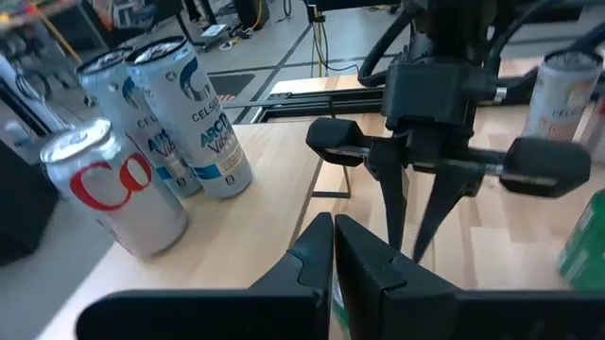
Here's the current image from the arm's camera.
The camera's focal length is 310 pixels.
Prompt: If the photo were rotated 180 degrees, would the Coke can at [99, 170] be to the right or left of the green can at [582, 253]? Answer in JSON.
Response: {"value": "right"}

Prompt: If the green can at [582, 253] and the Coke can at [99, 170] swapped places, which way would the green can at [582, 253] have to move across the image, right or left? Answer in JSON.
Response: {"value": "left"}

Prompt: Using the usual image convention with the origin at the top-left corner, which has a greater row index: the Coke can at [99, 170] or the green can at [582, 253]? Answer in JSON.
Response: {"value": "the green can"}

